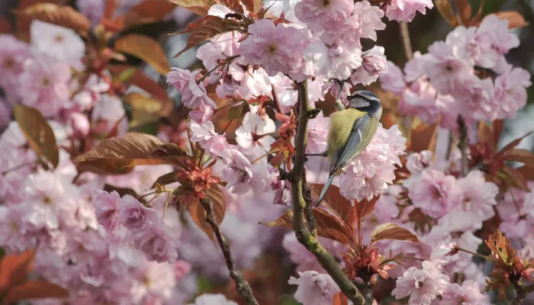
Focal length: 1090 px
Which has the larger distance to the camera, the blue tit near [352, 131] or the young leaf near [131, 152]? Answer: young leaf
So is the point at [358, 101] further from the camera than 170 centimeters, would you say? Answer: no
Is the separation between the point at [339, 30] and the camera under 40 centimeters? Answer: no
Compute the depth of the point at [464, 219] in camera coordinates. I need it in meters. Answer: 1.160
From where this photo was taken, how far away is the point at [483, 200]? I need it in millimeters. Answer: 1153
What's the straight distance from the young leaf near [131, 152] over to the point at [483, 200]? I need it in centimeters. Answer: 38.6
